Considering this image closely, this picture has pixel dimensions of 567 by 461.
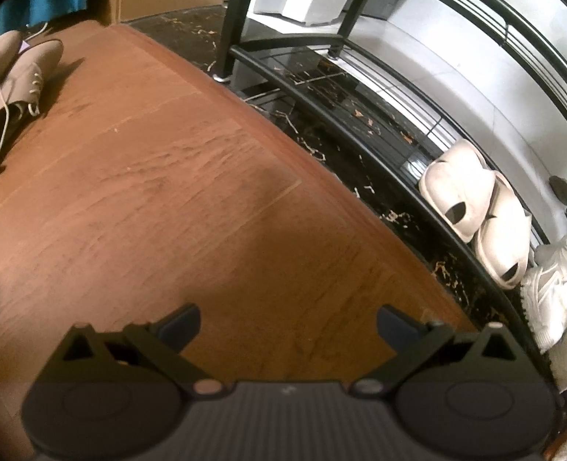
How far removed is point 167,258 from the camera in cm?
20.5

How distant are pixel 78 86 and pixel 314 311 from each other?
17.05 inches

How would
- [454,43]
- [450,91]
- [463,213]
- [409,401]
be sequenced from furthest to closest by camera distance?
[454,43] > [450,91] > [463,213] > [409,401]

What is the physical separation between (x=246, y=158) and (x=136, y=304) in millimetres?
180

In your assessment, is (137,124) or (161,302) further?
(137,124)

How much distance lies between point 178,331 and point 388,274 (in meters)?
0.216

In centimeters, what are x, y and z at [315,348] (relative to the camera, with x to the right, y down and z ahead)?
(2.5, 9.4, 20.4)

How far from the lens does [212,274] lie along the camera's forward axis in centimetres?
21.1

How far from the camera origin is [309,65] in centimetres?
44.2

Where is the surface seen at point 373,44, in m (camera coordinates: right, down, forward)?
(0.289, -0.606, 0.698)

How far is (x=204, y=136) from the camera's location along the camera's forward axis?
0.278m

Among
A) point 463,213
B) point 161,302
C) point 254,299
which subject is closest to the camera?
point 161,302

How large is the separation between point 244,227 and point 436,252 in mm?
232

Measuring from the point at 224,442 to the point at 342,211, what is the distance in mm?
259

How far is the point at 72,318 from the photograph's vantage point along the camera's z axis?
0.515 feet

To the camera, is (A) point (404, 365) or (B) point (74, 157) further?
(B) point (74, 157)

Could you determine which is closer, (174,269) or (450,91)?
(174,269)

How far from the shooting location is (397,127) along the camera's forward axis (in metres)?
0.418

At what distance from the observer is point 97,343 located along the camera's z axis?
0.217ft

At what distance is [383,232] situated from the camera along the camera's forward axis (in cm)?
28.4

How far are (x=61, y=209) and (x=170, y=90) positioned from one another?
20.7 cm

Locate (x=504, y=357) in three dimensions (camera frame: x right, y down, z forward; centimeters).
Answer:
(7.4, 4.2, 6.1)

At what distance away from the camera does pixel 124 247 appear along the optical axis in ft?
0.650
